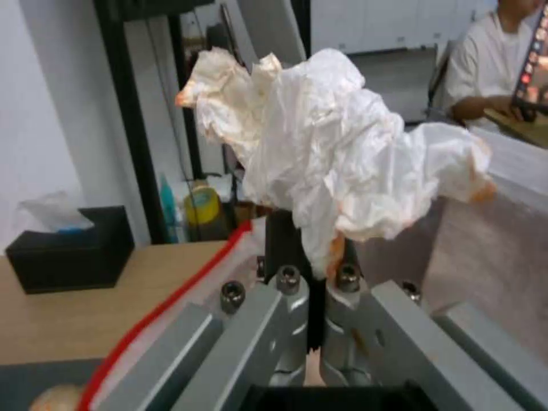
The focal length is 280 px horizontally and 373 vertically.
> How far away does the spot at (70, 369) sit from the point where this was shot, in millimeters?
486
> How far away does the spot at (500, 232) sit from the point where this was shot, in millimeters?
255
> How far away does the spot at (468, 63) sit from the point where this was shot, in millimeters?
1591
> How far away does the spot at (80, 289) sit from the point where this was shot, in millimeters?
622
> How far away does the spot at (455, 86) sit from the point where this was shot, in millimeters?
1618
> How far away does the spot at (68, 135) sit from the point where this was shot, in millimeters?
631
